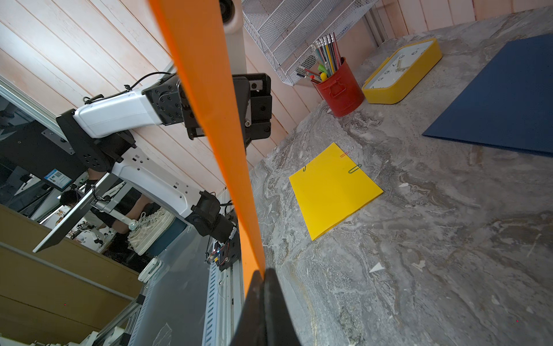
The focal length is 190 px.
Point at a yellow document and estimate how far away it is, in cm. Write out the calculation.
Position in the image: (333, 188)
Edge pixels: (300, 208), (359, 166)
Apparent size = sqrt((359 - 300)**2 + (208 - 166)**2) = 72 px
Actual size ~ 15.2 cm
Distance = focal length * actual size / apparent size = 190 * 15.2 / 72 = 40.1 cm
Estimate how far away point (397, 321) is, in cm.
22.1
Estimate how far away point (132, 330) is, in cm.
65.0
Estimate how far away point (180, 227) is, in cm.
89.5
